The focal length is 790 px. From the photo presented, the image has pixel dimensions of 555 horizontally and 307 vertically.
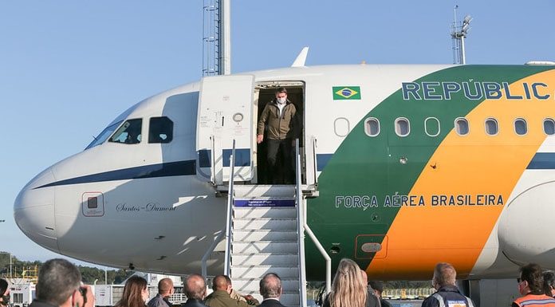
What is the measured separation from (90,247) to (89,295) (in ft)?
31.1

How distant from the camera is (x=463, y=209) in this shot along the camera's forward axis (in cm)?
1441

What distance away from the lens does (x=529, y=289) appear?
25.2 feet

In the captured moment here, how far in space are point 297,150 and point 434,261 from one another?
3415mm

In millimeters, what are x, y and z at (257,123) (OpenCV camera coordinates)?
(-402, -599, 15680)

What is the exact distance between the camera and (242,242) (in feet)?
43.9

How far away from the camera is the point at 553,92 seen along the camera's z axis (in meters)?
15.4

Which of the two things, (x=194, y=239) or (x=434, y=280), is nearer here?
(x=434, y=280)

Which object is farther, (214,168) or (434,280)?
(214,168)

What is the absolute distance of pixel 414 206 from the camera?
1440cm

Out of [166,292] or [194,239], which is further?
[194,239]

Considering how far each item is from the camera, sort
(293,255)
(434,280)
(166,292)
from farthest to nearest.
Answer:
1. (293,255)
2. (166,292)
3. (434,280)

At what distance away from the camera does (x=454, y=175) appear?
47.3ft

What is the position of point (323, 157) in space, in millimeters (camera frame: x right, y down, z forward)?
(835, 73, 14430)

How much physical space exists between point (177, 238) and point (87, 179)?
203 cm

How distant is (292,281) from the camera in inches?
509

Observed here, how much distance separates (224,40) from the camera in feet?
123

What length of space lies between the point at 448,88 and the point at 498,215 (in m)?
2.59

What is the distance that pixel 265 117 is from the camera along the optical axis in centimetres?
1517

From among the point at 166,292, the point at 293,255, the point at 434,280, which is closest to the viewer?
the point at 434,280

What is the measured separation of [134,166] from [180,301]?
27479 millimetres

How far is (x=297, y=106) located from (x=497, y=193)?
14.4ft

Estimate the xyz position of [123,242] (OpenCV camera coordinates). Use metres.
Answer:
(-2.88, 1.67, 14.79)
